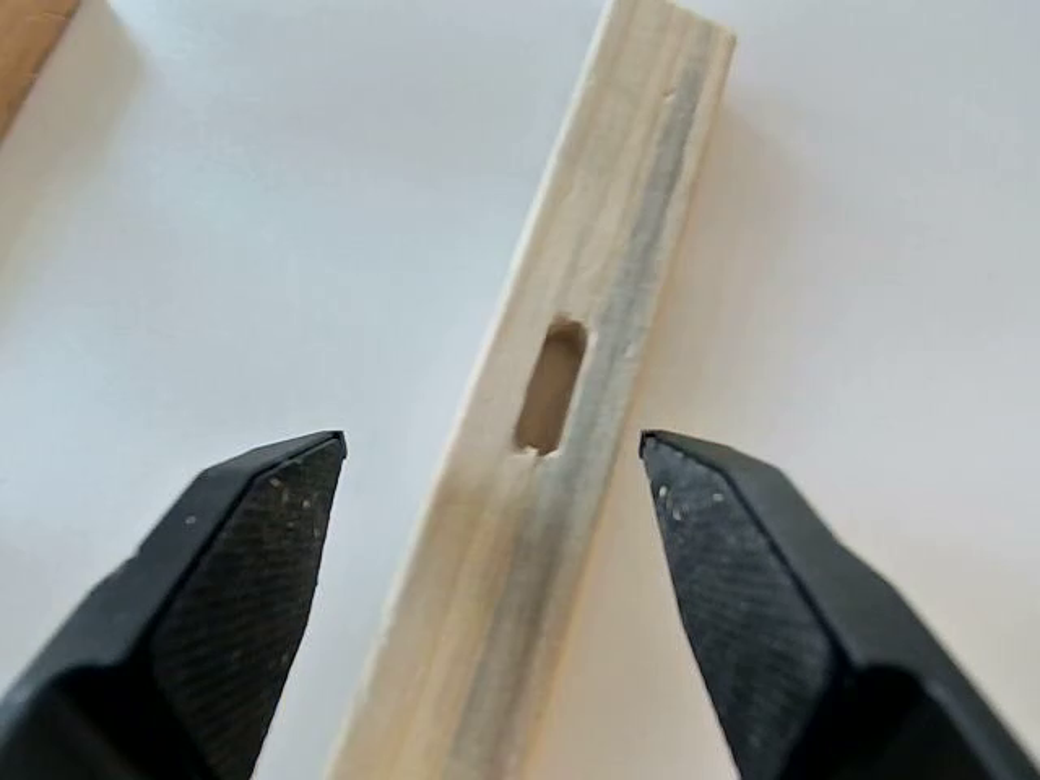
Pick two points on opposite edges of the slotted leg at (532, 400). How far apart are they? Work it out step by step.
Real size: about 3.4 cm
Endpoints: (475, 380), (623, 433)
Apparent size = sqrt((623 - 475)^2 + (433 - 380)^2) = 157 px
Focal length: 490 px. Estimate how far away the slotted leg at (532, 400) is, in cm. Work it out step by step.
Distance = focal length * real size / apparent size = 490 * 3.4 / 157 = 10.6 cm
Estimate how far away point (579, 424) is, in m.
0.105
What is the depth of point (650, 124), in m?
0.121
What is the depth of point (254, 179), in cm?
13.7
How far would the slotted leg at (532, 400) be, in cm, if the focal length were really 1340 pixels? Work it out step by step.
Distance = focal length * real size / apparent size = 1340 * 3.4 / 157 = 29.0 cm
